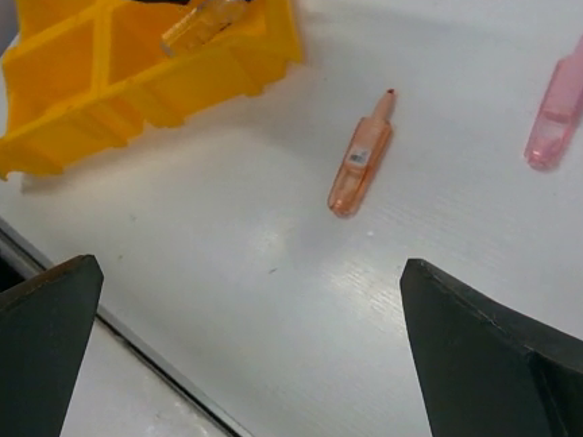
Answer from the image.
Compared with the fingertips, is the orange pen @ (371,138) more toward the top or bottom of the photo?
top
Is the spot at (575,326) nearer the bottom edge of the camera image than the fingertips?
yes
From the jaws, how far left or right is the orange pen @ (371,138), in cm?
right 8.5
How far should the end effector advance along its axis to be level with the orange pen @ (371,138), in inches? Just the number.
8.9
